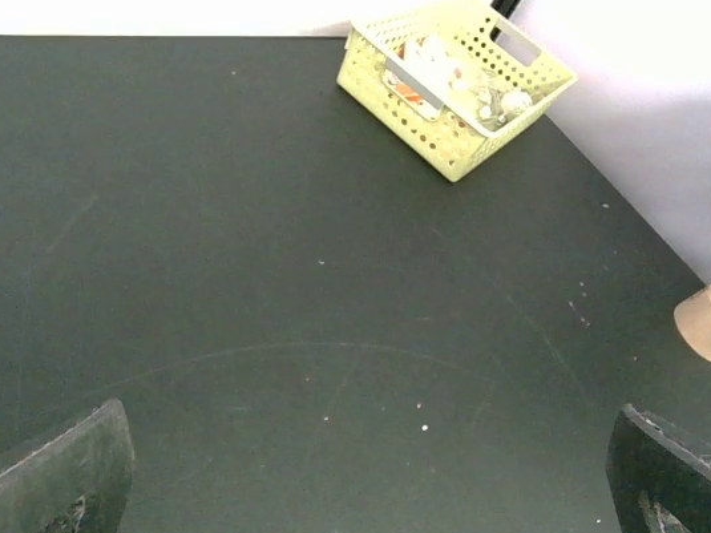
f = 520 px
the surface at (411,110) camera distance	58.2 centimeters
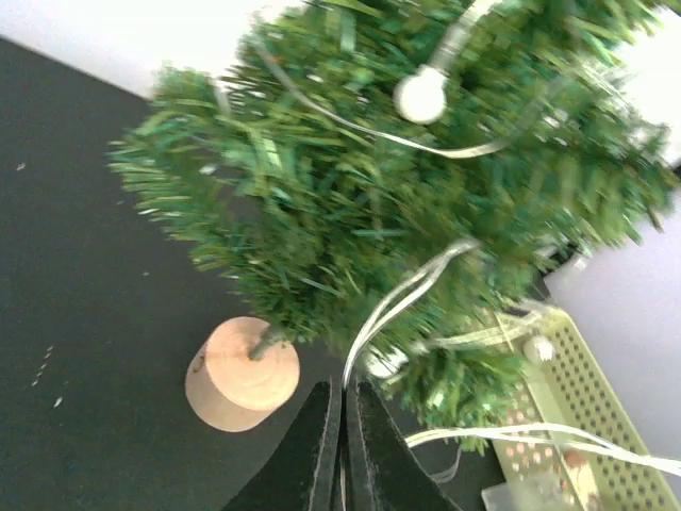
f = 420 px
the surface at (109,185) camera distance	42.4 centimeters
